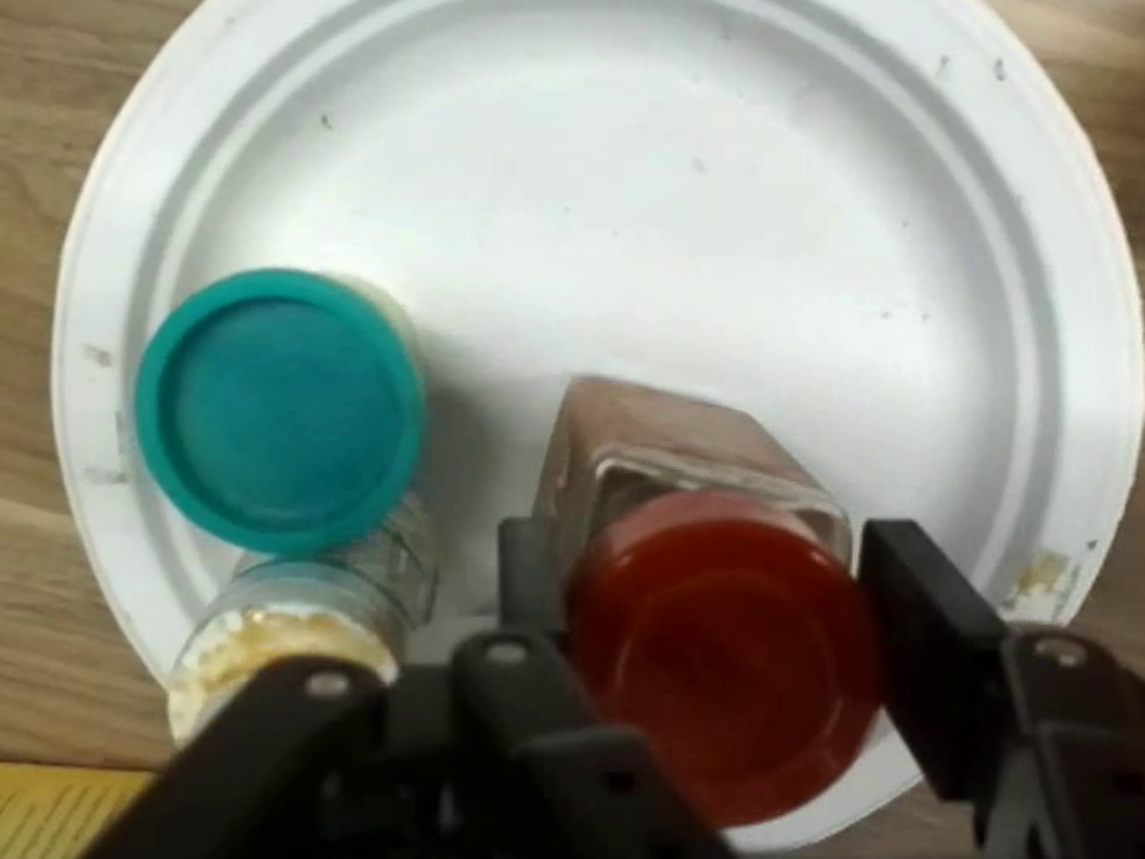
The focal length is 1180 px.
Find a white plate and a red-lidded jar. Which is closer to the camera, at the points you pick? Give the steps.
White plate: at (590, 94), depth ≈ 23.9 cm
Red-lidded jar: at (725, 646), depth ≈ 15.3 cm
Comparison: 15.3 < 23.9
Closer: red-lidded jar
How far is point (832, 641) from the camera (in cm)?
15.3
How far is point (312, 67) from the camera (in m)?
0.232
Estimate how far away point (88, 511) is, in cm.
25.0
